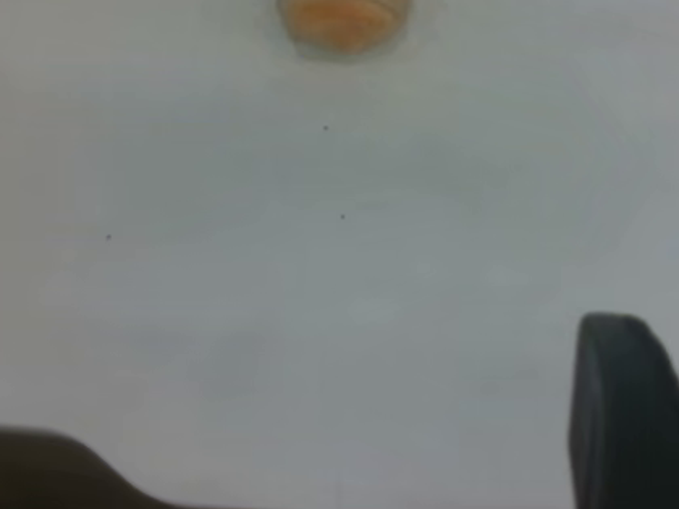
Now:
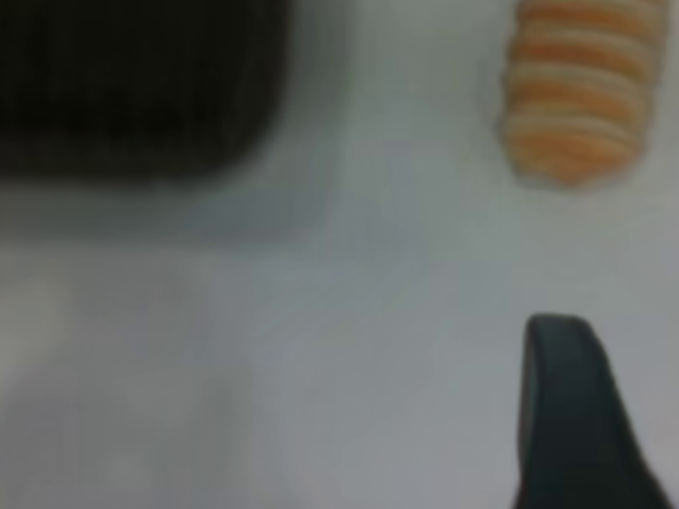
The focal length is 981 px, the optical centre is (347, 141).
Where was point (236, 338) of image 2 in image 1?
[39, 199]
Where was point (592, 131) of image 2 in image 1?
out of view
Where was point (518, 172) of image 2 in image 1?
[301, 46]
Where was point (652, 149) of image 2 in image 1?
[414, 28]
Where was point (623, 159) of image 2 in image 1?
[387, 21]
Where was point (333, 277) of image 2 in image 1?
[134, 142]
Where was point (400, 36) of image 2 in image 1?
out of view
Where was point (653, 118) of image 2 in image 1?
[415, 4]
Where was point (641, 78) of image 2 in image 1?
out of view
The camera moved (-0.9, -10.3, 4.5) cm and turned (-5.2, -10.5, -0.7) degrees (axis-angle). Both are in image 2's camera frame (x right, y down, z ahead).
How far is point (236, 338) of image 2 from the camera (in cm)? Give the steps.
In image 1: (39, 199)
Lens distortion: small
Corrected for the turn = (39, 199) rotated by (5.2, 10.5, 0.7) degrees = (228, 107)
Shift in y = 107 - 338 = -231 px
Pixels from centre = 107 - 141 = -34 px
Depth = (focal length * move down - pixels from centre * move ahead) / shift = (981 * (-10.3) - (-34) * 4.5) / (-231) = (-10104.3 - (-153)) / (-231) = -9951.3 / (-231) = 43.1 cm
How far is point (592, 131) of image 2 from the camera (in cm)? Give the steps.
In image 1: out of view, so can't triangulate
Depth ~ 39.1 cm
